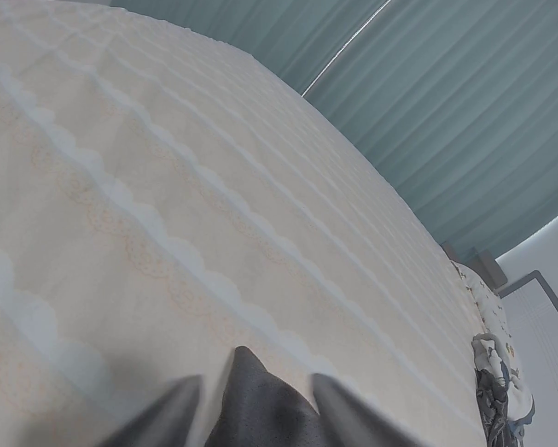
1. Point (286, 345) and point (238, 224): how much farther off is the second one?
4.1 centimetres.
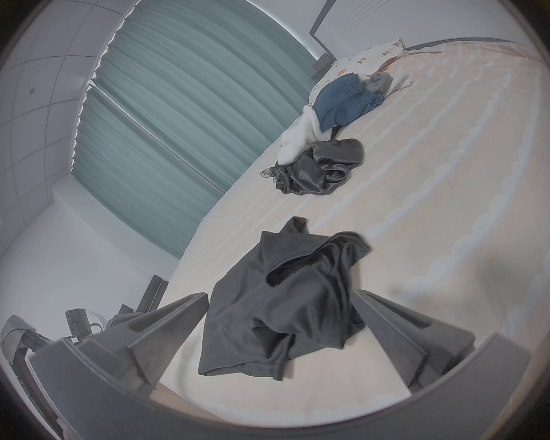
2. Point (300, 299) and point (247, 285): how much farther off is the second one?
10.9 centimetres.
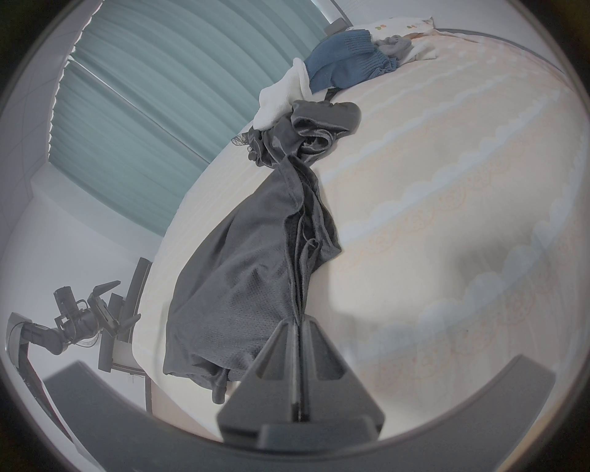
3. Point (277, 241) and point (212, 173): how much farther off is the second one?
62.8 centimetres.
